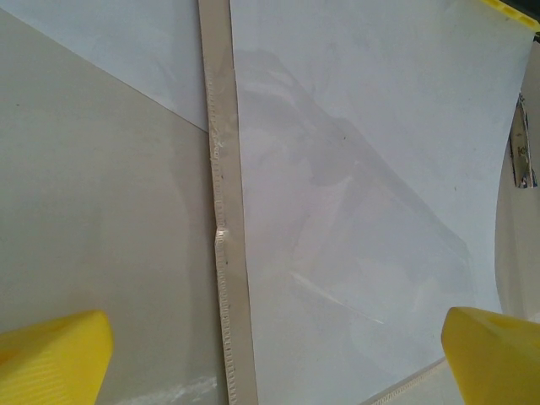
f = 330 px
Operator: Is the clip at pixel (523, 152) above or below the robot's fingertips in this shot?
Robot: Above.
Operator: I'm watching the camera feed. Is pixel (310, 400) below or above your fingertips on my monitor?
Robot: Below.
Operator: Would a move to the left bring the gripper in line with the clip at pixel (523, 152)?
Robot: No.
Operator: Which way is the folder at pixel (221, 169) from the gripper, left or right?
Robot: left
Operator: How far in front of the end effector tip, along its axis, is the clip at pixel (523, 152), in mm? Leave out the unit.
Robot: 208
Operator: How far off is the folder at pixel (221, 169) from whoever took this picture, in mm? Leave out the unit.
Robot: 129
